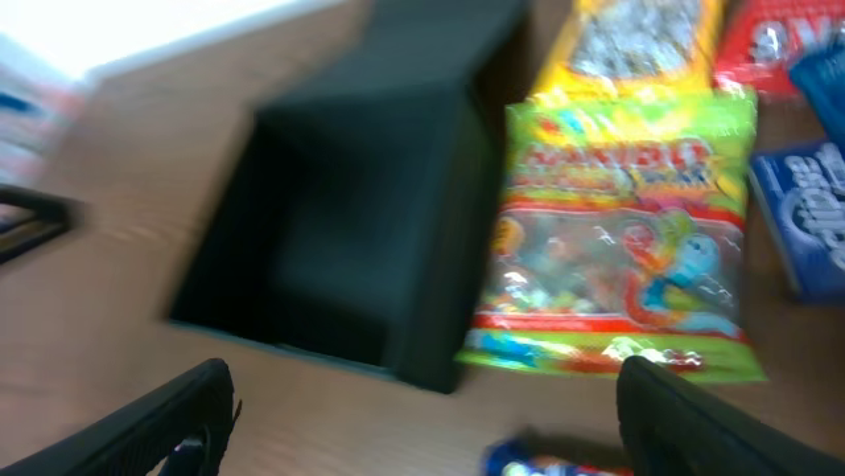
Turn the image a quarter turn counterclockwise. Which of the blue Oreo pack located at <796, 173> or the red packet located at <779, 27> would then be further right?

The blue Oreo pack.

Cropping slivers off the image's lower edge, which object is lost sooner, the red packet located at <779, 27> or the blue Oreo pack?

The blue Oreo pack.

